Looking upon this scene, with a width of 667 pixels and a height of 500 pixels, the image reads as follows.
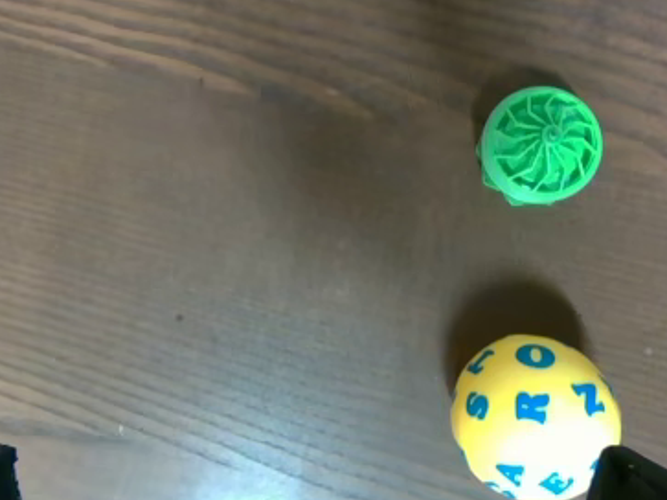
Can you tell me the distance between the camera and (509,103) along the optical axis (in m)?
0.273

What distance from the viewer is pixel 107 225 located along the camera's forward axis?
294 mm

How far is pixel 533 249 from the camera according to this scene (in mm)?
290

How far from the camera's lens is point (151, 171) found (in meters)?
0.296

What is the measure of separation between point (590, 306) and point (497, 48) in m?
0.132

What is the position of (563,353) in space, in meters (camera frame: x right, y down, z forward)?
(0.089, 0.041, 0.237)

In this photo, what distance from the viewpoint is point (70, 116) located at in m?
0.300

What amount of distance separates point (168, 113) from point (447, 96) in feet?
0.457

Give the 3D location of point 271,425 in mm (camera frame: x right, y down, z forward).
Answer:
(-31, 85, 284)

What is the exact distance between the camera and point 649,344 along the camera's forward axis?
28.6 cm

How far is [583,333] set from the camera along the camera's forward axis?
11.28 inches

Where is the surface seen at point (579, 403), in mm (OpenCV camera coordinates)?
(90, 56, 223)

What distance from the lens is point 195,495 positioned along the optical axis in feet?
0.922

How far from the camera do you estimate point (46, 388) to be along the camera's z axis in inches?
11.29

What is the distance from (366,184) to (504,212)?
67 millimetres

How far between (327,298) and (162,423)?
3.99 inches

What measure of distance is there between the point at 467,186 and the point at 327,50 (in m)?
0.097

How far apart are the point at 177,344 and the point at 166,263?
0.132 feet
